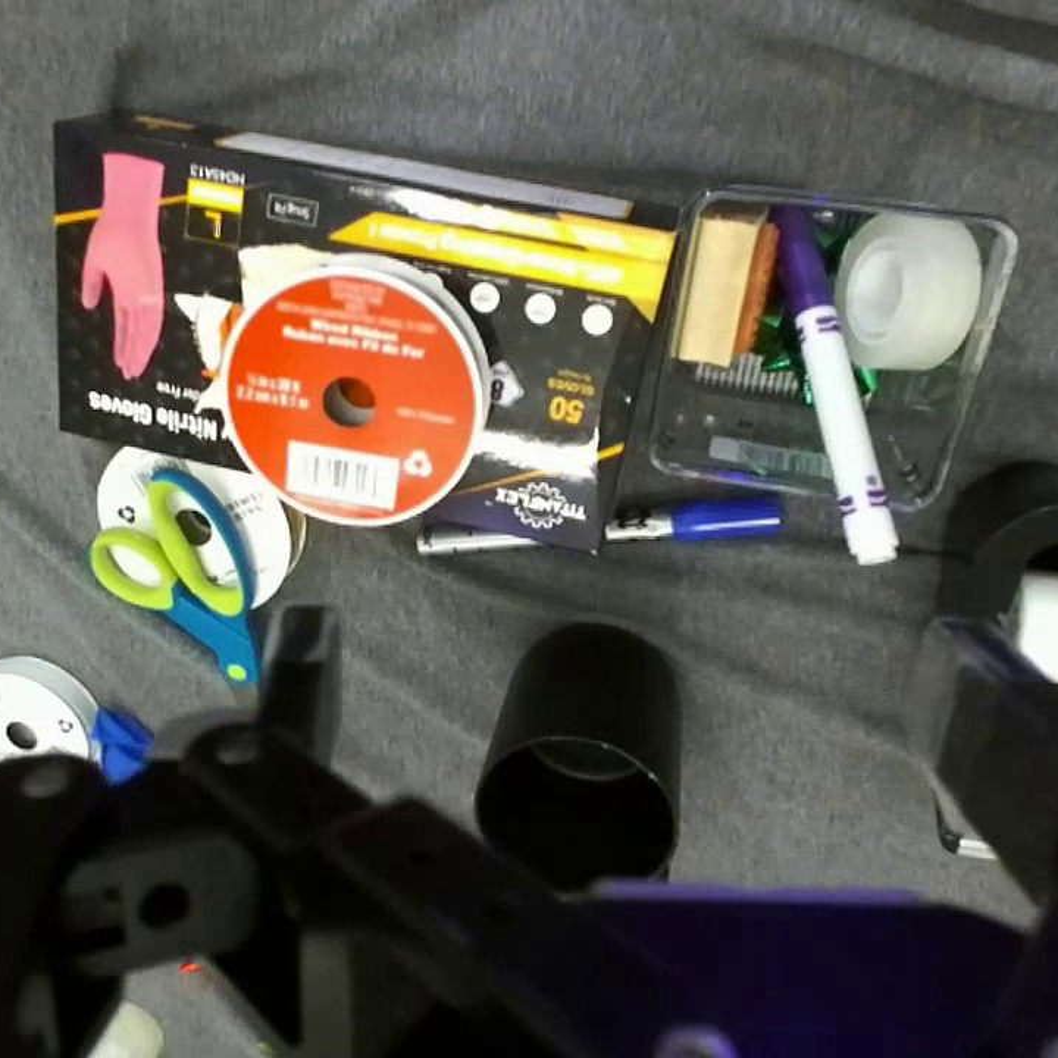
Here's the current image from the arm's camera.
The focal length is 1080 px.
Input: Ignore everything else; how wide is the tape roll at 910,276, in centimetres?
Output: 5.1 centimetres
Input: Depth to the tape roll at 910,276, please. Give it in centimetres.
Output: 36.0 centimetres
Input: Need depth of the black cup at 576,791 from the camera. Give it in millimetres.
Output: 489 millimetres
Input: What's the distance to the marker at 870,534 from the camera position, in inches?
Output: 14.2 inches
